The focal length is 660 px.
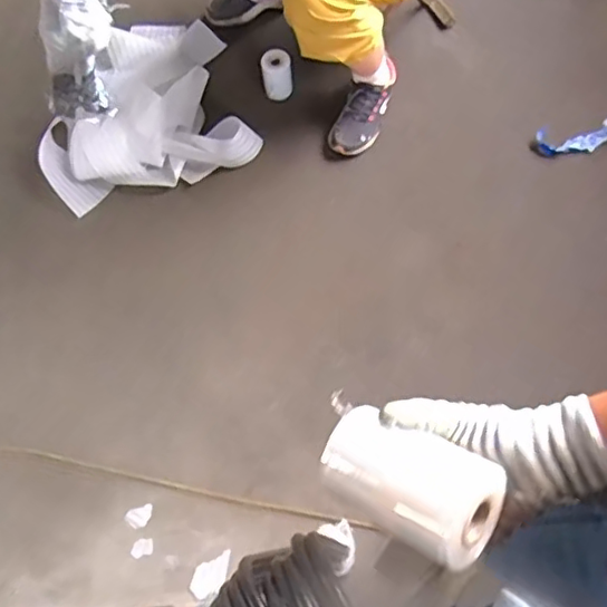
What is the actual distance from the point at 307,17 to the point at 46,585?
1.17m

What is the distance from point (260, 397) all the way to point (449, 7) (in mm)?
1139

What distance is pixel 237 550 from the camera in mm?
1254

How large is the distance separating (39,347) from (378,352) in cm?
71.1

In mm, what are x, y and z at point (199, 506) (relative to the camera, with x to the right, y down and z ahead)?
(-204, 396, 1283)

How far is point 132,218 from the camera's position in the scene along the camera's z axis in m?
1.48

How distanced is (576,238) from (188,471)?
3.691 feet

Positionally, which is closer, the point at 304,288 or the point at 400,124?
the point at 304,288

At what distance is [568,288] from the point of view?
160.6 centimetres

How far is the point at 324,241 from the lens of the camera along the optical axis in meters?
1.46

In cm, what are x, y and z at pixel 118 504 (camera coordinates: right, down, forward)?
(-36.3, 39.5, 128.6)

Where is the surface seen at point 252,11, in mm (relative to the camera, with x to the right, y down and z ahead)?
(-130, -744, 1665)

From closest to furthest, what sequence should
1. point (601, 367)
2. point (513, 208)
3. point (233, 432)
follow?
point (233, 432) < point (601, 367) < point (513, 208)

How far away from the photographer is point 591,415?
0.41 meters

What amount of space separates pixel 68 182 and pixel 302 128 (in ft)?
1.87

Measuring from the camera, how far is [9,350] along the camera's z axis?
1.38m

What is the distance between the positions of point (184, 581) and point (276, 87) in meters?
1.13

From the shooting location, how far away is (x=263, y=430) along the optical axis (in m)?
1.32

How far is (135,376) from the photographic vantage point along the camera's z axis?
133.7 centimetres

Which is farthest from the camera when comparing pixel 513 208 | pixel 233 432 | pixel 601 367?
pixel 513 208

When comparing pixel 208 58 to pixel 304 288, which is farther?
pixel 208 58

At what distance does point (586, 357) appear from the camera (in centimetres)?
150.3

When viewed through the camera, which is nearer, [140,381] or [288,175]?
[140,381]
